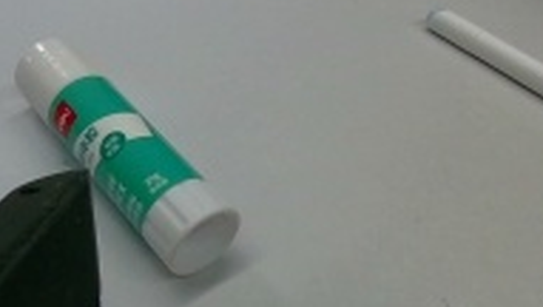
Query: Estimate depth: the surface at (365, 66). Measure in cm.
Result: 27.8 centimeters
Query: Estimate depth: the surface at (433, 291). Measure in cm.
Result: 19.1 centimeters
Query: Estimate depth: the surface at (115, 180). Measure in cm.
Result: 18.3 centimeters
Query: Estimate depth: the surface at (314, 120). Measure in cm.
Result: 24.4 centimeters
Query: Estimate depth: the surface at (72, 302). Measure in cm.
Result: 8.3 centimeters
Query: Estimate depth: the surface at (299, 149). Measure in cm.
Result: 23.1 centimeters
